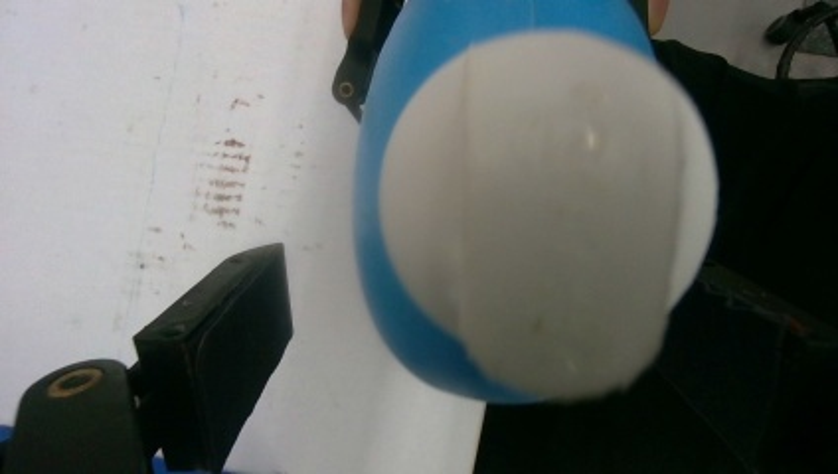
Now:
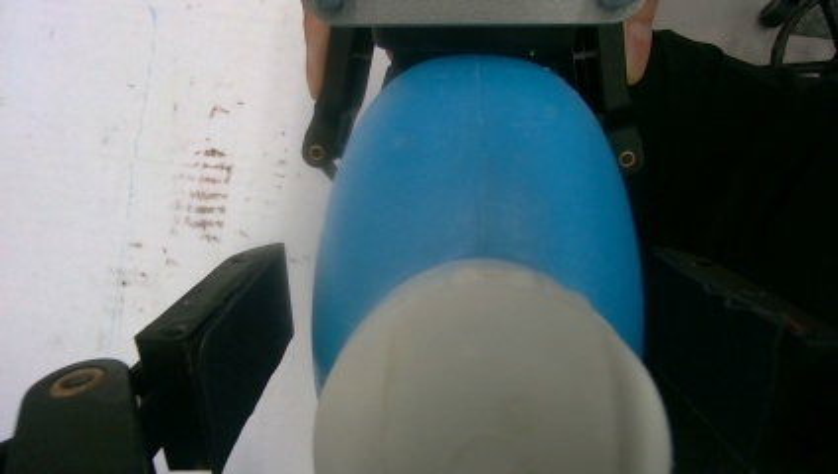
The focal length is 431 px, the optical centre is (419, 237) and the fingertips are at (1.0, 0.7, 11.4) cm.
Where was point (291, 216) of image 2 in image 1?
[305, 205]
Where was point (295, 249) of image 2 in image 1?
[306, 238]
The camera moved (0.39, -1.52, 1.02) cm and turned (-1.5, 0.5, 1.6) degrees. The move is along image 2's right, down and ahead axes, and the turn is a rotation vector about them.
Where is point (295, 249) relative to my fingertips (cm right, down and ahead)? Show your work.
Match in image 1: (306, 238)
Lens distortion: small
Without the rotation = (306, 238) rotated by (1.5, -0.5, -1.6) degrees = (302, 230)
Disparity in y = 230 − 249 = -19 px
Pixels from centre = 230 − 237 = -7 px
Depth = (focal length × move down − pixels from centre × move ahead) / disparity = (431 × (-1.52) − (-7) × 1.02) / (-19) = (-655.12 − (-7.14)) / (-19) = -647.98 / (-19) = 34.1 cm
Right of the camera = (x − centre x) × depth / focal length = (295 − 419) × 34.1 / 431 = -9.8 cm
Down from the camera = (y − centre y) × depth / focal length = (249 − 237) × 34.1 / 431 = 0.9 cm
From the fingertips = (right, down, depth) − fingertips = (-9.8, 0.9, 34.1) − (1.0, 0.7, 11.4) = (-10.8, 0.2, 22.7) cm
Would closing now pinch that exact spot? no
